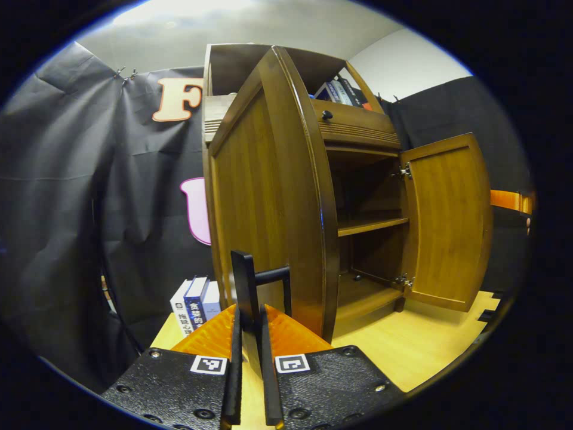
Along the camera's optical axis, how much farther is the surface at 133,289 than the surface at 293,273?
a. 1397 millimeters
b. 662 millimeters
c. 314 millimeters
c. 314 millimeters
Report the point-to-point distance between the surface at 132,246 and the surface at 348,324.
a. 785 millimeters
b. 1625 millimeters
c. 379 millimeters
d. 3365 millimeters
a. 785 millimeters
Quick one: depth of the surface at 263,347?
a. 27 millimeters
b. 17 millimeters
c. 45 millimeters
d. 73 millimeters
d. 73 millimeters
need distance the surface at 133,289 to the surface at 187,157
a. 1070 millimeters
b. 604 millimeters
b. 604 millimeters
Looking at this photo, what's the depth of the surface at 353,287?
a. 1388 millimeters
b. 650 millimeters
b. 650 millimeters
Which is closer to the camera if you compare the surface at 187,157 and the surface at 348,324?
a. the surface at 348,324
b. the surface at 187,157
a. the surface at 348,324
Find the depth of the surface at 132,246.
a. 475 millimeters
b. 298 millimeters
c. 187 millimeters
a. 475 millimeters
